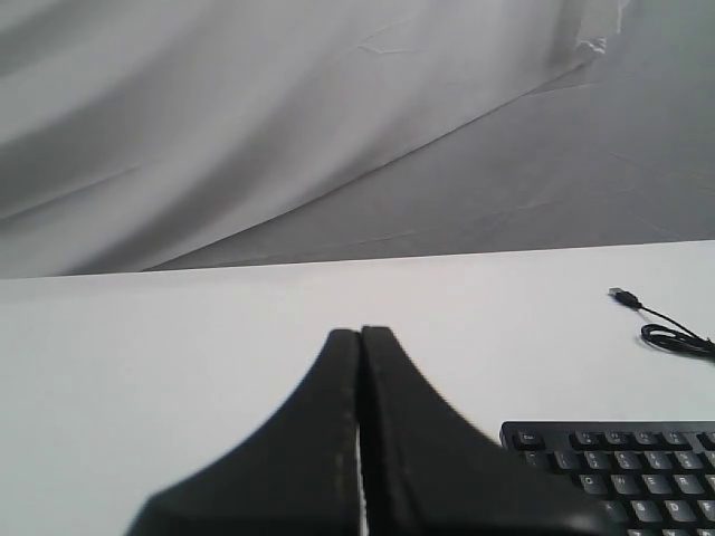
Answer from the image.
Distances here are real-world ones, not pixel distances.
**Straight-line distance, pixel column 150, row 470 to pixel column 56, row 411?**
Around 10.2 cm.

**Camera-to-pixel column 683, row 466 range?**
Around 27.0 cm.

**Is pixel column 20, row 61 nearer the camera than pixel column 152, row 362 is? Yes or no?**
No.

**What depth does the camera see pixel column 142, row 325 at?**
Around 46.2 cm.

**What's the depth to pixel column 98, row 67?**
Around 64.3 cm.

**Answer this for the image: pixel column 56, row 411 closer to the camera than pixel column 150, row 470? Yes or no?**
No.

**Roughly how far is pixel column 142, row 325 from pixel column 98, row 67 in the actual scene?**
Around 34.8 cm.

